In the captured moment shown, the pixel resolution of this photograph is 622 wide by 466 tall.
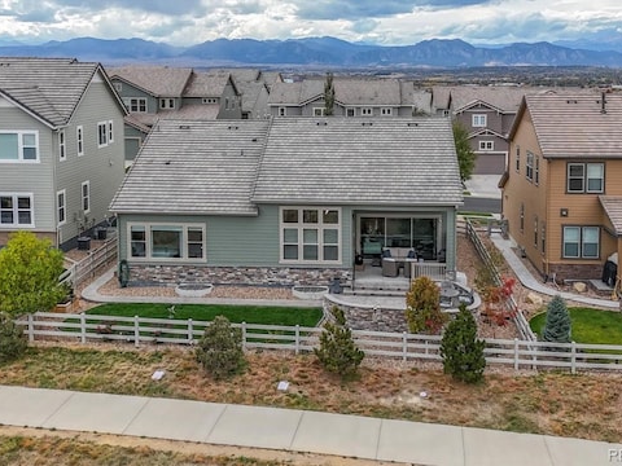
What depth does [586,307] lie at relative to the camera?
26.5 meters

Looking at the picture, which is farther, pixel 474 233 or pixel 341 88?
pixel 341 88

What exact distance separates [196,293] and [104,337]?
5.72 meters

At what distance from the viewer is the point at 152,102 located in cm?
6932

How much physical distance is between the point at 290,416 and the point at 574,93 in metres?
21.2

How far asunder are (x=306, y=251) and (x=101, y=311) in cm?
735

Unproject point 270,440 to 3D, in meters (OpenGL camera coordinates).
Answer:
(-0.84, -4.28, -16.03)

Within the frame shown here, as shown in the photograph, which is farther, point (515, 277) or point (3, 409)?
point (515, 277)

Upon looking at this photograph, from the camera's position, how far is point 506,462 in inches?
603

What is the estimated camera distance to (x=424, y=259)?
93.9 ft

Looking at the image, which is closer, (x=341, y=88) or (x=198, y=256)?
(x=198, y=256)

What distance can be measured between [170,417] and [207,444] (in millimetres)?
1650

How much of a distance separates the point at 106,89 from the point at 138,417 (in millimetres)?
24846

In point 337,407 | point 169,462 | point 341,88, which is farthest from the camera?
point 341,88

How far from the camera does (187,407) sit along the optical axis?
58.1ft

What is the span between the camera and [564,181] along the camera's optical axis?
29.4m

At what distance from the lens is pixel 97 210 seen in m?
37.7

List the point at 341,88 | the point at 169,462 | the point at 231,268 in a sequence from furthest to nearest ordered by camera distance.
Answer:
the point at 341,88 > the point at 231,268 > the point at 169,462

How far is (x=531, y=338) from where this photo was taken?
21.3 meters

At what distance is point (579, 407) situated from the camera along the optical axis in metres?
18.0

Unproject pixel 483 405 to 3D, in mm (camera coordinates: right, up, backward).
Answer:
(3970, -3976, -18111)

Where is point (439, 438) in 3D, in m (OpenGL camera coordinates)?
(2.68, -4.27, -16.35)

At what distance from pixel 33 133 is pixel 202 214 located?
31.1ft
